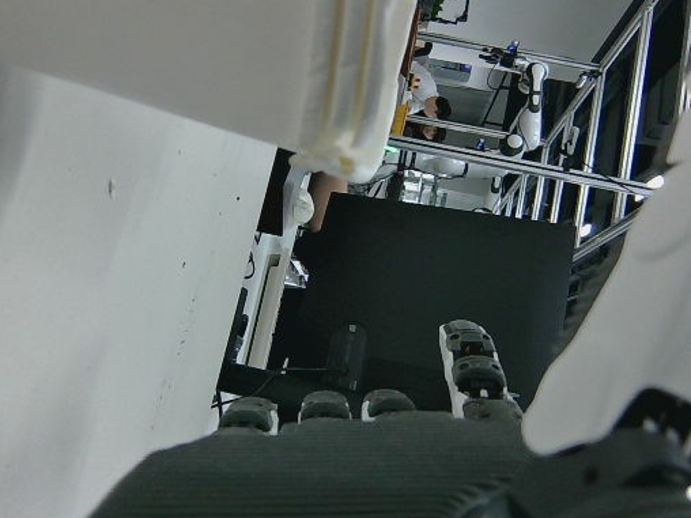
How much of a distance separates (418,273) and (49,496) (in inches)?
23.06

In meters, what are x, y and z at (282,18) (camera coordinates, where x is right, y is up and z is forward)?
(-0.012, 0.047, 0.122)

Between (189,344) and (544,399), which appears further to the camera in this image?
(189,344)

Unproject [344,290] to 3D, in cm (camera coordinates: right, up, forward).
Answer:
(-0.1, -4.1, 83.0)

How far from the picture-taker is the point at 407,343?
0.787 m

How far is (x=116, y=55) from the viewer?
0.454 feet

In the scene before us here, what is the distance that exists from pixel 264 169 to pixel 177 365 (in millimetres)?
201

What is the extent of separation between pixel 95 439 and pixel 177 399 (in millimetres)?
130

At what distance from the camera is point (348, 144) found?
13.7cm

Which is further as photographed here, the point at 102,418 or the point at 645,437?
the point at 102,418

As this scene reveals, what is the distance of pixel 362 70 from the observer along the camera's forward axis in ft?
0.417

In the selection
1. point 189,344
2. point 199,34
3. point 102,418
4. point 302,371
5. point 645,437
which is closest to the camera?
point 645,437

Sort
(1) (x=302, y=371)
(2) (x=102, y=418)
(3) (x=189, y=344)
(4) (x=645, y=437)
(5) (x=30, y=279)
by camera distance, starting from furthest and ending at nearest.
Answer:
(1) (x=302, y=371)
(3) (x=189, y=344)
(2) (x=102, y=418)
(5) (x=30, y=279)
(4) (x=645, y=437)

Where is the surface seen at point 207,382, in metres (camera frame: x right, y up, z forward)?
(-0.115, -0.103, 0.525)

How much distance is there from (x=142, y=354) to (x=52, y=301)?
0.116 metres

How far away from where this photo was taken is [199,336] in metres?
0.472

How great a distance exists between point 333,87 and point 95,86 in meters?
0.063

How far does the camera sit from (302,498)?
0.082 m

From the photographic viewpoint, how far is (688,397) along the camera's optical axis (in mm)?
70

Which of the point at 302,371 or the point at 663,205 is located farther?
the point at 302,371

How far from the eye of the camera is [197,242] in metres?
0.420

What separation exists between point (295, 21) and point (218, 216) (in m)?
0.342

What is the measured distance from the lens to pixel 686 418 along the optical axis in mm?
70
